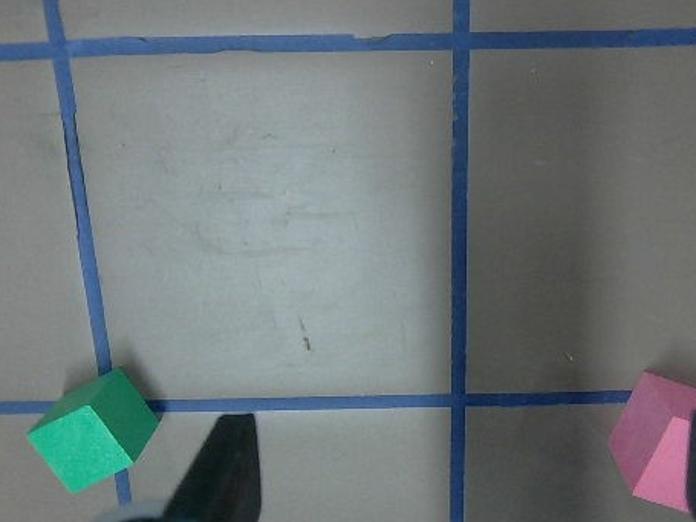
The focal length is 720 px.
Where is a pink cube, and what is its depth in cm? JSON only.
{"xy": [650, 433], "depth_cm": 45.1}
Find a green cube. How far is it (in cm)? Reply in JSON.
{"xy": [97, 429], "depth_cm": 44.2}
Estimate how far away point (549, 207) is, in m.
0.452
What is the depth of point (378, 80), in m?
0.428
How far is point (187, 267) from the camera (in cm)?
46.1
